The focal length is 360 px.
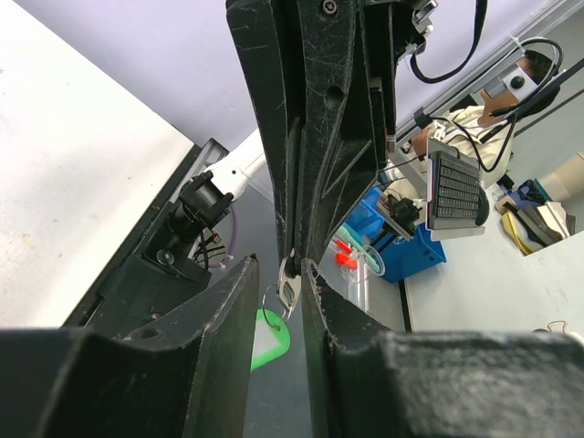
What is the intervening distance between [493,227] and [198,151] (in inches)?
100.91

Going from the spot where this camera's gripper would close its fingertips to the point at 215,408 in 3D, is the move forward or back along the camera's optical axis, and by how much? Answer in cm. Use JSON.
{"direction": "back", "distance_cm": 8.0}

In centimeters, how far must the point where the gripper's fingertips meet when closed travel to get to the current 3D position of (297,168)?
4.5

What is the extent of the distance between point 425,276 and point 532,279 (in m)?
0.790

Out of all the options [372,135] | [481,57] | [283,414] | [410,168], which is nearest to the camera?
[372,135]

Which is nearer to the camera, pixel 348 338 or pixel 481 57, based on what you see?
pixel 348 338

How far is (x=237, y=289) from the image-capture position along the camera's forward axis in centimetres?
10.4

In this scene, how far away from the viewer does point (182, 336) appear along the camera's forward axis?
0.233 ft

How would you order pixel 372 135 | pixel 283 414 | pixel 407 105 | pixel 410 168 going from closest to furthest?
pixel 372 135 → pixel 283 414 → pixel 407 105 → pixel 410 168

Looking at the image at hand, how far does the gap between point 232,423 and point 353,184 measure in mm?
140

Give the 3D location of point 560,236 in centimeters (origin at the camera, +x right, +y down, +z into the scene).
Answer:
(178.0, 9.0, 233.1)

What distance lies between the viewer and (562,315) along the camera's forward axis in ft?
6.464

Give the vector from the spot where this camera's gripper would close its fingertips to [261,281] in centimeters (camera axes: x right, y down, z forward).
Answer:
(-5.4, 10.4, 59.7)

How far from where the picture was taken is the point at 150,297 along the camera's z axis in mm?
553

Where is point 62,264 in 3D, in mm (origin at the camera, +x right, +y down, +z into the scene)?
(-315, 57, 492)

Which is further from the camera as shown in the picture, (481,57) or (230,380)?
(481,57)

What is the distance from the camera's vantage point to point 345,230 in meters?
1.106

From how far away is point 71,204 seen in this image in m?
0.546

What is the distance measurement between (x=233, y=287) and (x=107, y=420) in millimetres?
70

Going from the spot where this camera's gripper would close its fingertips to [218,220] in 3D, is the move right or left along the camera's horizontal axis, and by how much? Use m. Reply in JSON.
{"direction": "left", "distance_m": 0.112}

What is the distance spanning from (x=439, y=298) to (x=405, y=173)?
208.7cm

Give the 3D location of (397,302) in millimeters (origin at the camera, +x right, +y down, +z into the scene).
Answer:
(851, 628, 2838)

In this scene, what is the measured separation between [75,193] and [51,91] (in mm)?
216

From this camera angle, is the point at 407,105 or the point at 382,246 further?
the point at 382,246

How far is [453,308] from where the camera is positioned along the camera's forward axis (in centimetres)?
250.1

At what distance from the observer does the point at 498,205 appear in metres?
2.748

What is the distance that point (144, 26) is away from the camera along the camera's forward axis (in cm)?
70.9
